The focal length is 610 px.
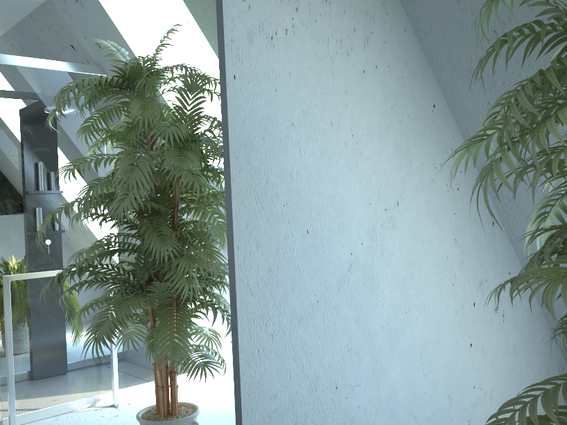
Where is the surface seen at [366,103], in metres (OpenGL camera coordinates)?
(0.29, 0.38, -2.14)

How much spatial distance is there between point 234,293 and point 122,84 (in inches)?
25.5

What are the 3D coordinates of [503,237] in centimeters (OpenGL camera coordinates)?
(97, -11, -271)

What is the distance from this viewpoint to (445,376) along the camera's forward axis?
239cm

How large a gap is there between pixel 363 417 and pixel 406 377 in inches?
9.9

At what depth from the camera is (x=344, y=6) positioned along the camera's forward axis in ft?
6.81

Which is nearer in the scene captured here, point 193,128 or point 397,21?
point 193,128

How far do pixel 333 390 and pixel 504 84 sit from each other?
4.13 ft

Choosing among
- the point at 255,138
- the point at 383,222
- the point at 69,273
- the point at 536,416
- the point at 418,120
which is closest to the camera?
the point at 536,416

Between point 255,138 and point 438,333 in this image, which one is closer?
point 255,138

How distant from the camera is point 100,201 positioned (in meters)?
1.51

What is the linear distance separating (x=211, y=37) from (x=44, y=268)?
780 millimetres

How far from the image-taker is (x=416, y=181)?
2308 mm

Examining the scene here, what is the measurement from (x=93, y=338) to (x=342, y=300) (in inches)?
33.3

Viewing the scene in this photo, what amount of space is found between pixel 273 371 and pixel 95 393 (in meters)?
0.54

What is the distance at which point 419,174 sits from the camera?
2324mm

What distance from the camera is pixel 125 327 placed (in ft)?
5.07

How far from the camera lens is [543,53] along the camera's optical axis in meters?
2.08

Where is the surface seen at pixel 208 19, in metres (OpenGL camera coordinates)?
(-0.21, 0.55, -1.73)

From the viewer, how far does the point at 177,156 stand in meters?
1.65

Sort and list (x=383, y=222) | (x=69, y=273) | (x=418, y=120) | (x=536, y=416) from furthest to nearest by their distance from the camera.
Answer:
(x=418, y=120), (x=383, y=222), (x=69, y=273), (x=536, y=416)

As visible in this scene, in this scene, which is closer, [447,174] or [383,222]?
[383,222]

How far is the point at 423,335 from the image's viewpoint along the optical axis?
2312mm
